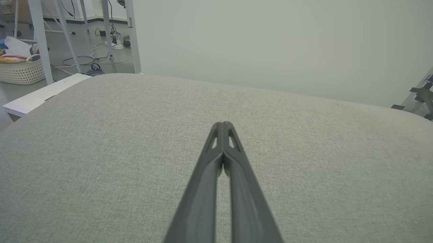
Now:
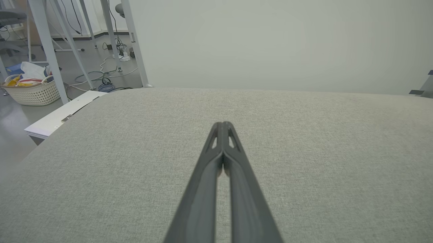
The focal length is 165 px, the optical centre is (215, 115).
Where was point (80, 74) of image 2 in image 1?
[69, 56]
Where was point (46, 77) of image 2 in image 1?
[31, 55]
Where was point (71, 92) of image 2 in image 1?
[57, 74]
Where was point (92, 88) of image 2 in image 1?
[80, 72]
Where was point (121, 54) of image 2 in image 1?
[114, 42]
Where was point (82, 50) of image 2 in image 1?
[73, 33]
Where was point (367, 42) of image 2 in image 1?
[358, 54]
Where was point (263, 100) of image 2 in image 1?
[257, 97]
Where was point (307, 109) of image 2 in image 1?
[298, 109]
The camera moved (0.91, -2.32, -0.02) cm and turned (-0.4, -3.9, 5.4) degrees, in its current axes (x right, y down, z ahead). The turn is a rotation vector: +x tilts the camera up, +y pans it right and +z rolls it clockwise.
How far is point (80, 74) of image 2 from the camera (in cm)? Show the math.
Match in image 1: (69, 56)
Lens distortion: too large to triangulate
Depth by eye ≈ 145.1 cm
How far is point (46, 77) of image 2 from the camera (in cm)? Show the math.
Match in image 1: (31, 55)
Lens distortion: too large to triangulate
Depth by eye ≈ 104.2 cm
